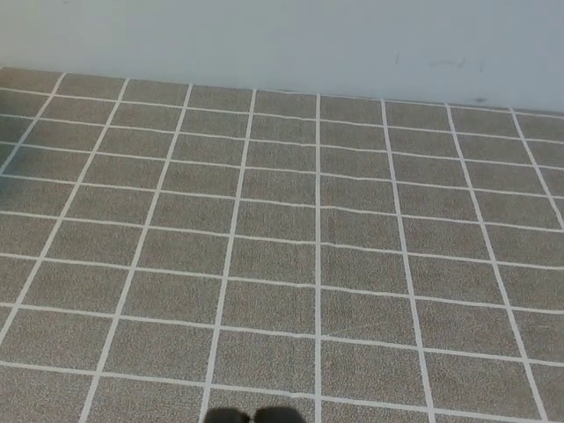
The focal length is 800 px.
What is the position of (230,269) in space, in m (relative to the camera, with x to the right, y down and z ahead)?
(-0.027, 0.031, 0.417)

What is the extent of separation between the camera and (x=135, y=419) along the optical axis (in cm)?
31.8

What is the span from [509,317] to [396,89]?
260 mm

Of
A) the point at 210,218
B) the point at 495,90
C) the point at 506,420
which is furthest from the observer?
the point at 495,90

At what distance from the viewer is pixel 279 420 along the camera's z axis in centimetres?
10.8

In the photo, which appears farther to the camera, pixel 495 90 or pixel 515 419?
pixel 495 90

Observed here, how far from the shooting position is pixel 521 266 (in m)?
0.444

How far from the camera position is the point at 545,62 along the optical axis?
0.606m

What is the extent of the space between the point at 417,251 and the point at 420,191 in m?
0.070

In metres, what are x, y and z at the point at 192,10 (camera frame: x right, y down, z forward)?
(-0.065, -0.145, 0.582)

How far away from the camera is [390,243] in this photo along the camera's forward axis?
17.80 inches

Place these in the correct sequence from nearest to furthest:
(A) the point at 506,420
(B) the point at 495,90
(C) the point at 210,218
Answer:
(A) the point at 506,420 < (C) the point at 210,218 < (B) the point at 495,90

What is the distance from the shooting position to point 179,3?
0.578m

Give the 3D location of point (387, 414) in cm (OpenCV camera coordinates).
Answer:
(4.4, 8.5, 33.5)

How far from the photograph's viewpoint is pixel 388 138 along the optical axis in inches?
22.44

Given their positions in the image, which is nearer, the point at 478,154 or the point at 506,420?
the point at 506,420

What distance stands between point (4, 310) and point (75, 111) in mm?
229

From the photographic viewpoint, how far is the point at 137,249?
42.4 centimetres

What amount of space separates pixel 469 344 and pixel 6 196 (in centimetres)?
27.1

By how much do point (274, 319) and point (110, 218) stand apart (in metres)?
0.124

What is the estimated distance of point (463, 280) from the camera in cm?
42.7

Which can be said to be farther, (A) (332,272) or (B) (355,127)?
(B) (355,127)

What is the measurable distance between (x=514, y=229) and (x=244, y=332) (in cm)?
19.1
